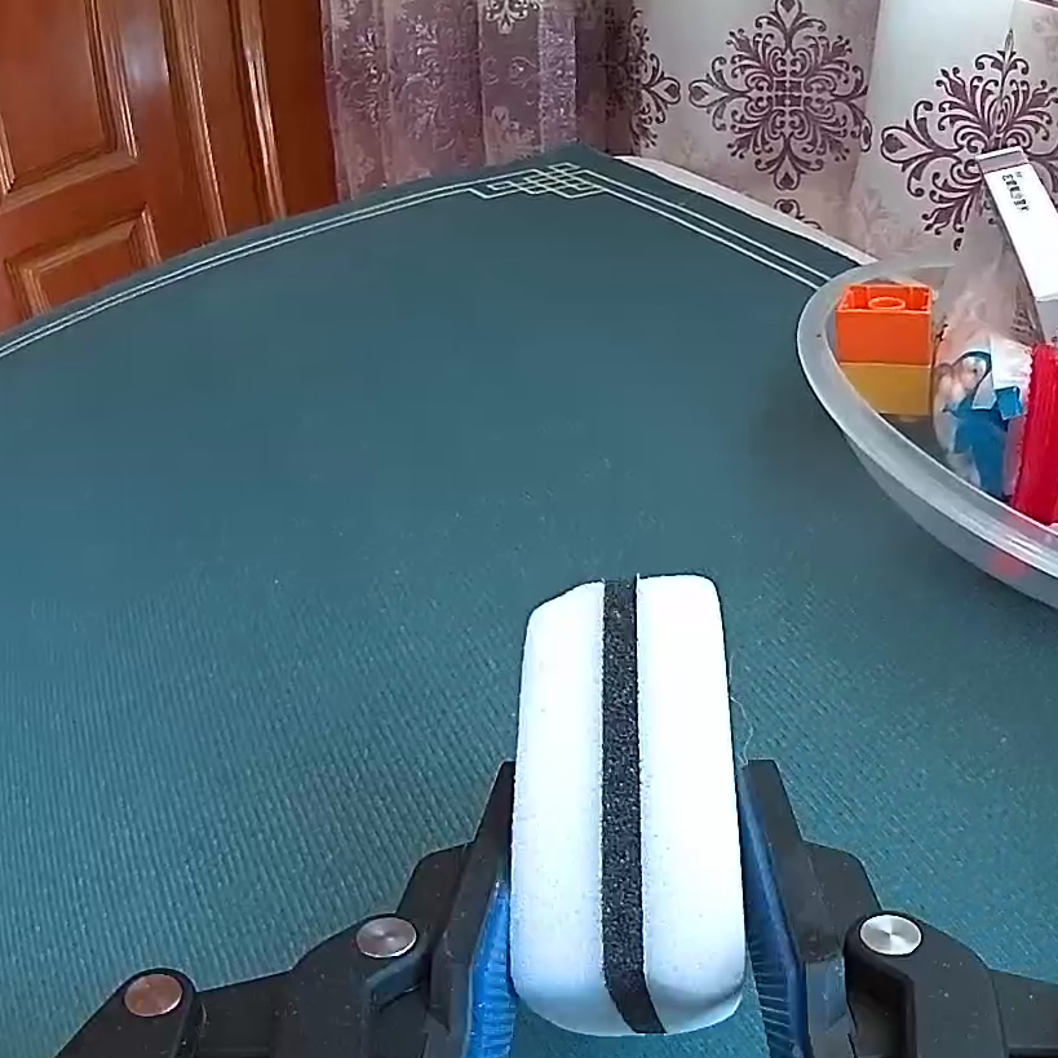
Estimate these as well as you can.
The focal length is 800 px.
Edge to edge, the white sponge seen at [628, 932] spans 0.027 meters.
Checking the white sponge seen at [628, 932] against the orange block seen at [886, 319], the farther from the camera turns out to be the orange block.
